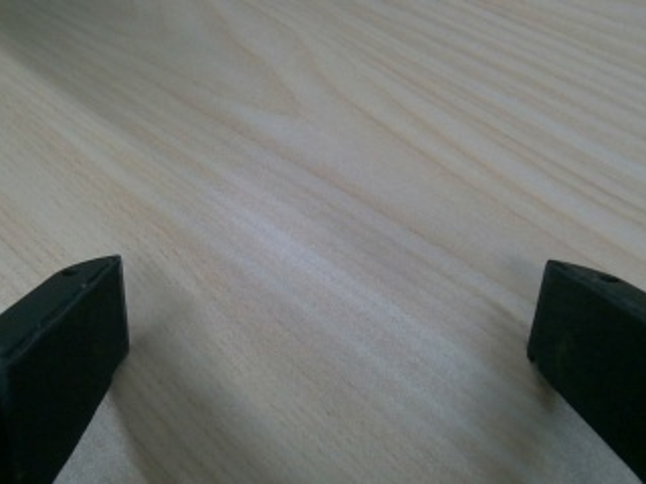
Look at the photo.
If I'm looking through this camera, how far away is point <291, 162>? about 121 millimeters
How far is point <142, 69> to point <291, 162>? about 60 millimeters
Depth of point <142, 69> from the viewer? about 134 millimeters
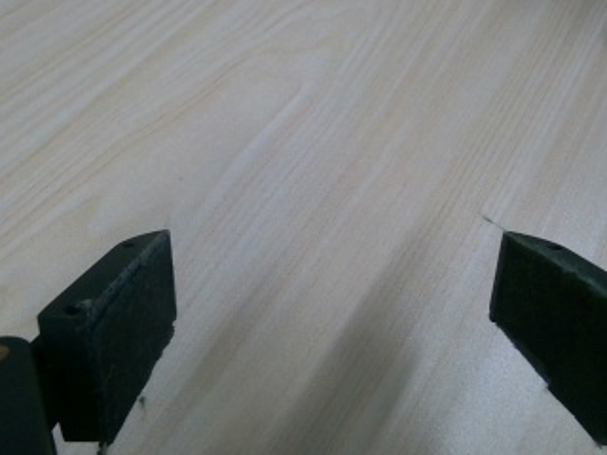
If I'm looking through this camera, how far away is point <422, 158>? about 155 millimeters
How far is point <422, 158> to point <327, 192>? about 40 millimeters
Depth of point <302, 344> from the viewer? about 124 millimeters
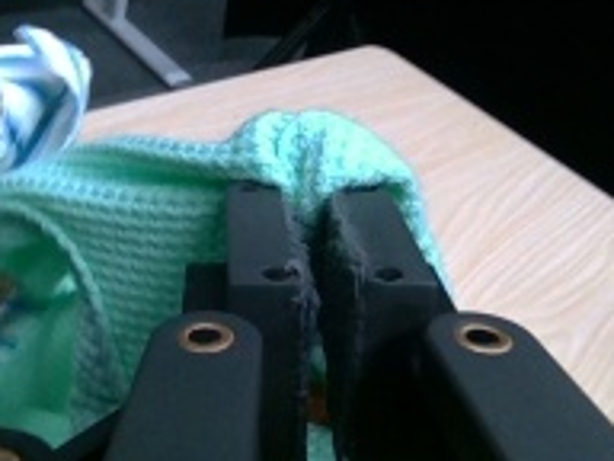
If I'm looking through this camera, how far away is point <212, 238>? about 108 millimeters
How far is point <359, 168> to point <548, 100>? about 1602 millimeters
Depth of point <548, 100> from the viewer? about 1593 millimeters
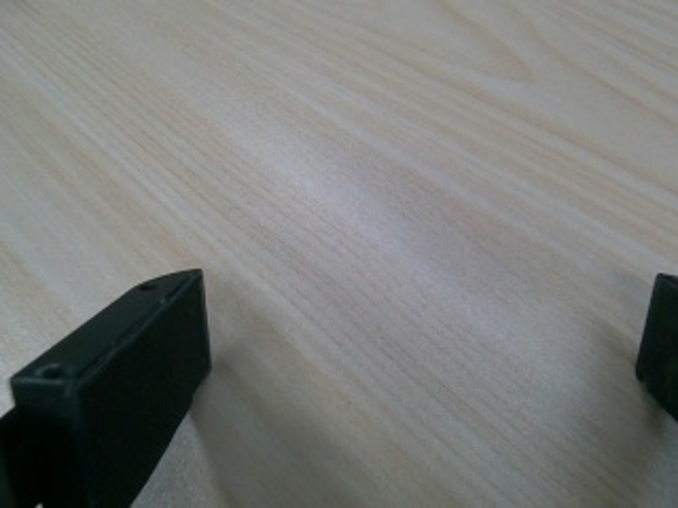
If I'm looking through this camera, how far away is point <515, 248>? about 108 millimeters
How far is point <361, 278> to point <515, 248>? about 38 millimeters
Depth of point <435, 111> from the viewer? about 129 millimeters
